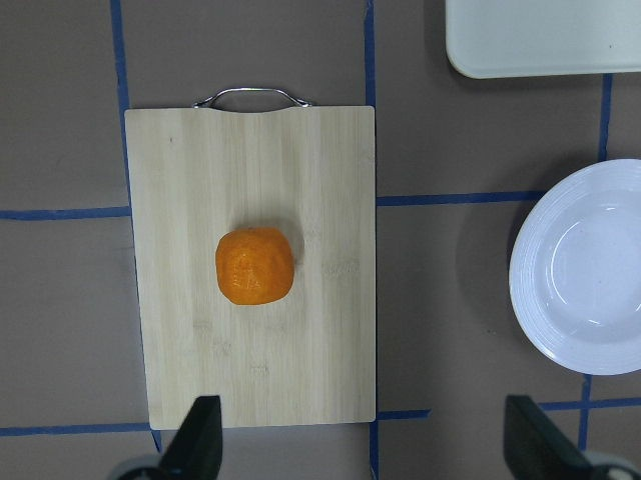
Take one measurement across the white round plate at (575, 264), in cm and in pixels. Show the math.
Physical span ≈ 20.3 cm
Edge pixels: (575, 173), (575, 370)
Span in the image = 370 - 173 = 197 px
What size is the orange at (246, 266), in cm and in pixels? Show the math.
Physical span ≈ 6.8 cm
Edge pixels: (217, 268), (294, 263)
Span in the image = √((294 - 217)² + (268 - 263)²) = 77 px
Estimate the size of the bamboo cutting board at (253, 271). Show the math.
Physical span ≈ 32.4 cm
Edge pixels: (249, 114), (258, 425)
Span in the image = √((258 - 249)² + (425 - 114)²) = 311 px
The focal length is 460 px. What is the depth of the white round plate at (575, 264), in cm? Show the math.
Depth = focal length · physical span / span in the image = 460 · 20.3 / 197 = 47.4 cm
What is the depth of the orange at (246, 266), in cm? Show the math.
Depth = focal length · physical span / span in the image = 460 · 6.8 / 77 = 40.6 cm
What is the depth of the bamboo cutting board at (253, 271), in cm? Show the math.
Depth = focal length · physical span / span in the image = 460 · 32.4 / 311 = 47.9 cm
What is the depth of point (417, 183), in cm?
47.6
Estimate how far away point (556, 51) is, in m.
0.460
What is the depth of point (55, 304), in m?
0.482
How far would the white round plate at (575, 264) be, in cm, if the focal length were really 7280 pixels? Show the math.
Depth = focal length · physical span / span in the image = 7280 · 20.3 / 197 = 750.2 cm
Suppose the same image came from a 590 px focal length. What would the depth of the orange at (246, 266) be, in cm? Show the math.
Depth = focal length · physical span / span in the image = 590 · 6.8 / 77 = 52.1 cm
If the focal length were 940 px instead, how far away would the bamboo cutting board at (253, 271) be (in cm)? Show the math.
Depth = focal length · physical span / span in the image = 940 · 32.4 / 311 = 97.9 cm
